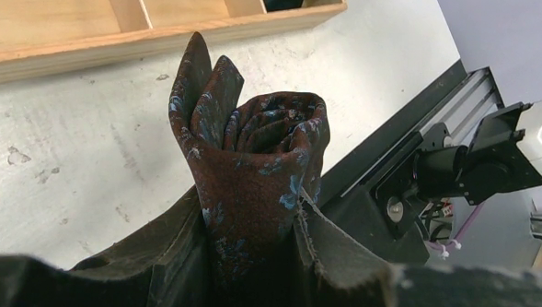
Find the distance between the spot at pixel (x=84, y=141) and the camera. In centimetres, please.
28.2
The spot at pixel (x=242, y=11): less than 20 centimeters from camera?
no
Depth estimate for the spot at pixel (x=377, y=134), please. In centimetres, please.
49.2
